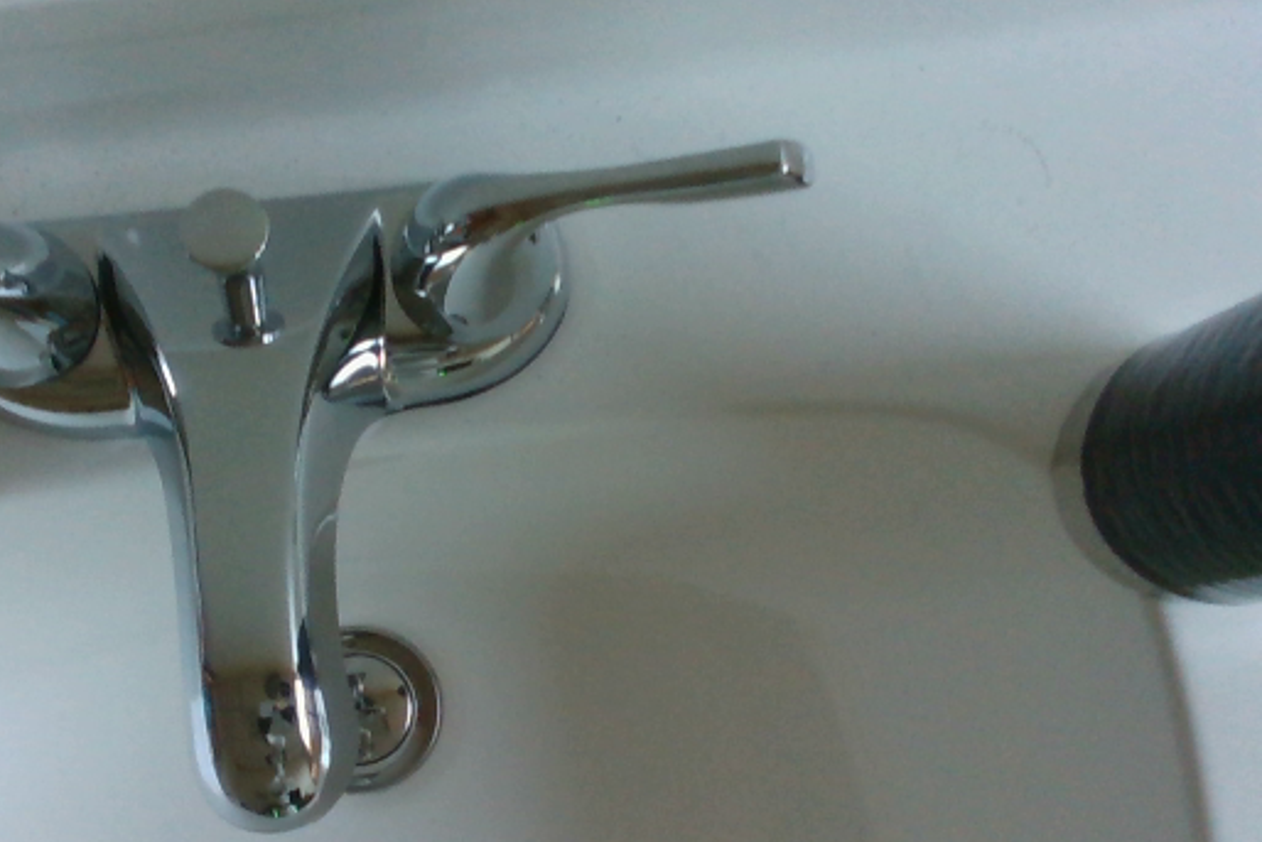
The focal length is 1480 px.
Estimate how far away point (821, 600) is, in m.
0.35
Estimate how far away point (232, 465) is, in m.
0.29
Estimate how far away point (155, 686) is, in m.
0.34
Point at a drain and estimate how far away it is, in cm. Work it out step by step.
Pixel: (396, 713)
Opposite edges: (389, 637), (396, 781)
Apparent span = sqrt((396 - 389)**2 + (781 - 637)**2) = 144 px
Physical span ~ 3.3 cm
Depth = focal length * physical span / apparent span = 1480 * 3.3 / 144 = 33.9 cm
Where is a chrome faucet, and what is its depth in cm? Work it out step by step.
Pixel: (266, 327)
Opposite edges: (246, 197), (302, 823)
Apparent span = sqrt((302 - 246)**2 + (823 - 197)**2) = 628 px
Physical span ~ 12.7 cm
Depth = focal length * physical span / apparent span = 1480 * 12.7 / 628 = 29.9 cm
